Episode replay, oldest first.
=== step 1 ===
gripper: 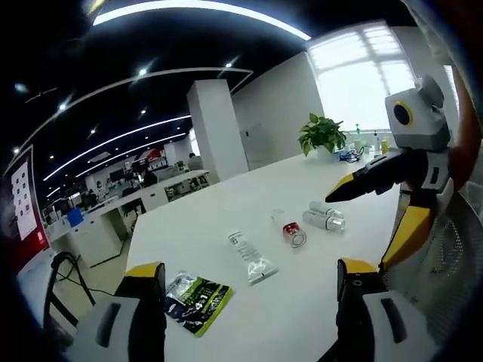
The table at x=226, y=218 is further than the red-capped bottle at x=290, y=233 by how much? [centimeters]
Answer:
The table at x=226, y=218 is 22.4 centimetres farther back.
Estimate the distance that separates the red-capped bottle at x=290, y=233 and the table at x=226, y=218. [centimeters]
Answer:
About 28.4 centimetres apart.
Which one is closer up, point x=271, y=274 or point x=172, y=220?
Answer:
Point x=271, y=274 is nearer the lens.
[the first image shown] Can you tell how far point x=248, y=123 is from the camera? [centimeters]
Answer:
360.8 centimetres or so.
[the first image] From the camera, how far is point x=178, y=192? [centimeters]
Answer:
413.5 centimetres or so.
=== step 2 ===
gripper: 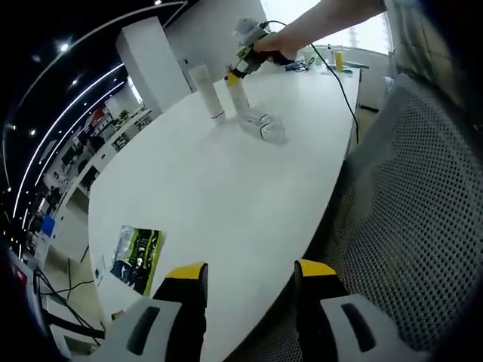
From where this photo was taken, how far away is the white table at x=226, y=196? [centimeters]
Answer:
It's roughly 24.4 centimetres from the lens.
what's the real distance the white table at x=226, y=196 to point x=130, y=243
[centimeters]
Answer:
It's about 21.7 centimetres.
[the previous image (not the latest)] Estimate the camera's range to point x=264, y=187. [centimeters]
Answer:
82.5 centimetres.
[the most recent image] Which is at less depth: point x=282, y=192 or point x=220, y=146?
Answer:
Point x=282, y=192 is the nearer one.
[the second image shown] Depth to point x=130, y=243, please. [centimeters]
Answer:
It's roughly 23.5 centimetres from the lens.
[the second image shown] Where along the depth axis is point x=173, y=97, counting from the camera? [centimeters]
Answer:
Estimated at 227.7 centimetres.
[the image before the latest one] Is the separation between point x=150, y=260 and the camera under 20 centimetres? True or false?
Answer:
False
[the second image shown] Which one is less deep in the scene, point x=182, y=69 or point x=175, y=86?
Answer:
Point x=175, y=86 is the nearer one.
